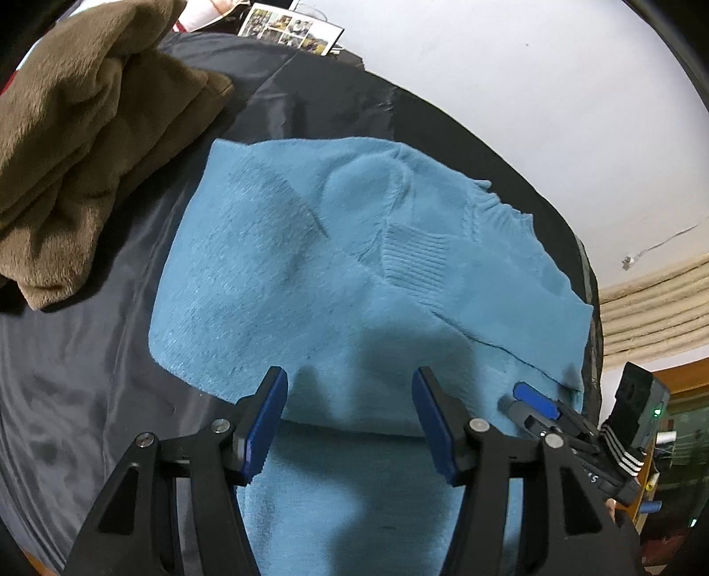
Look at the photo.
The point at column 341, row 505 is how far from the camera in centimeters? 15.2 cm, roughly.
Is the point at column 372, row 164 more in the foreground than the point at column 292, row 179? No.
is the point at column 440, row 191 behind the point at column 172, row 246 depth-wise Yes.
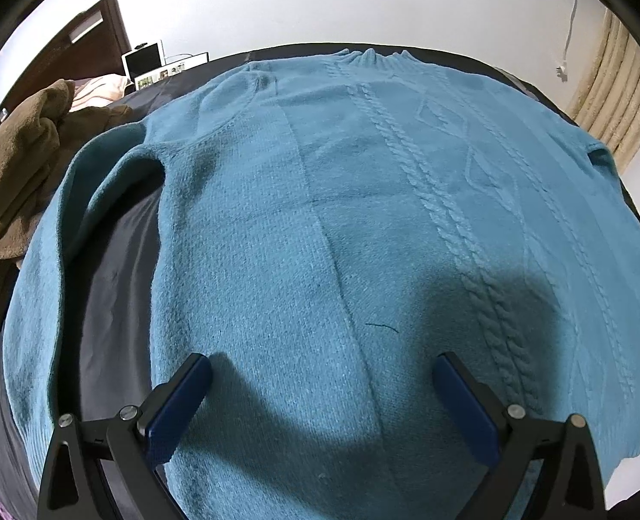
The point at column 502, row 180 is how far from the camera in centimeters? 20.4 cm, roughly.
